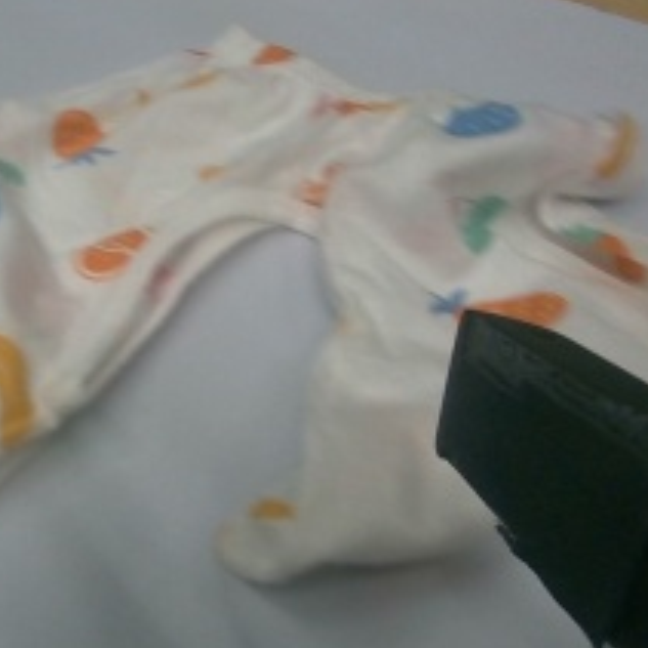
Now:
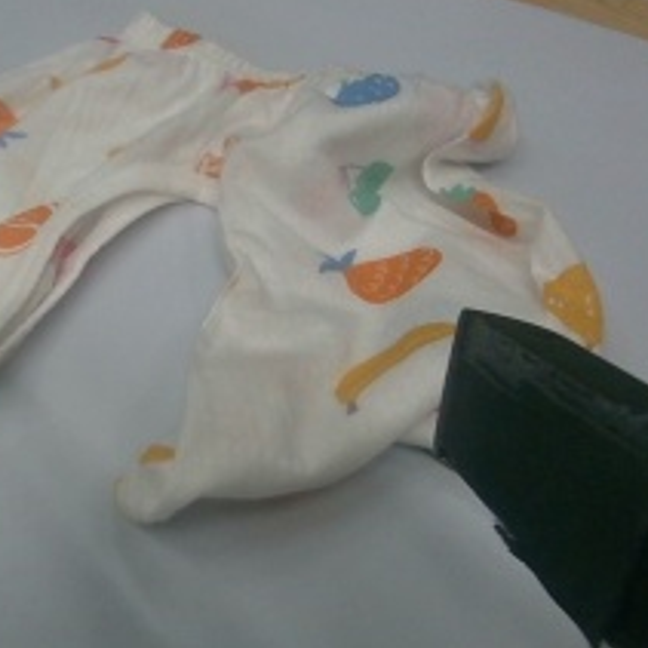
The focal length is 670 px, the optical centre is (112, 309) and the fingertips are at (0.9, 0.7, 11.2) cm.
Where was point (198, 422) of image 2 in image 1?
[315, 478]
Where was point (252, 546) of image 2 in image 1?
[368, 613]
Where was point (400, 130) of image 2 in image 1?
[520, 163]
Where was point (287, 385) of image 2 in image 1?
[405, 440]
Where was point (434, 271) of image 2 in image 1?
[559, 320]
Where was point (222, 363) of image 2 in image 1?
[336, 413]
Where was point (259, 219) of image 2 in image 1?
[366, 254]
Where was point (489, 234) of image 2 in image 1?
[617, 281]
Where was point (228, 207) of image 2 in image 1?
[333, 239]
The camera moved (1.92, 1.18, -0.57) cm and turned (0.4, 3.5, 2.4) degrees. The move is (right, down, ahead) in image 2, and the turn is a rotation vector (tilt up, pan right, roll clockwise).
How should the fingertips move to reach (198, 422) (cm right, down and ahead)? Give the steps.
In image 1: (315, 478)
Lens distortion: small
With the camera's turn undone = (315, 478) rotated by (-0.4, -3.5, -2.4) degrees = (278, 472)
Parallax in x = 278 - 198 = 80 px
Pixels from centre = 278 - 112 = 166 px
Depth = (focal length * move right - pixels from centre * move ahead) / parallax = (670 * 1.92 - 166 * (-0.57)) / 80 = (1286.4 - (-94.62)) / 80 = 1381.02 / 80 = 17.3 cm
Right of the camera = (x - centre x) * depth / focal length = (198 - 112) * 17.3 / 670 = 2.2 cm
Down from the camera = (y - centre y) * depth / focal length = (422 - 309) * 17.3 / 670 = 2.9 cm
From the fingertips = (right, down, depth) - fingertips = (2.2, 2.9, 17.3) - (0.9, 0.7, 11.2) = (1.3, 2.2, 6.1) cm
Would the fingertips close on that exact spot? no
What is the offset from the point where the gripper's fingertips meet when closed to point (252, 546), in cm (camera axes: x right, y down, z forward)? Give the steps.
In image 1: (368, 613)
Lens distortion: small
With the camera's turn undone = (368, 613) rotated by (-0.4, -3.5, -2.4) degrees = (335, 602)
Parallax in x = 335 - 252 = 83 px
Pixels from centre = 335 - 112 = 223 px
Depth = (focal length * move right - pixels from centre * move ahead) / parallax = (670 * 1.92 - 223 * (-0.57)) / 83 = (1286.4 - (-127.11)) / 83 = 1413.51 / 83 = 17.0 cm
Right of the camera = (x - centre x) * depth / focal length = (252 - 112) * 17.0 / 670 = 3.6 cm
Down from the camera = (y - centre y) * depth / focal length = (546 - 309) * 17.0 / 670 = 6.0 cm
From the fingertips = (right, down, depth) - fingertips = (3.6, 6.0, 17.0) - (0.9, 0.7, 11.2) = (2.7, 5.3, 5.8) cm
Would the fingertips close on that exact spot? no
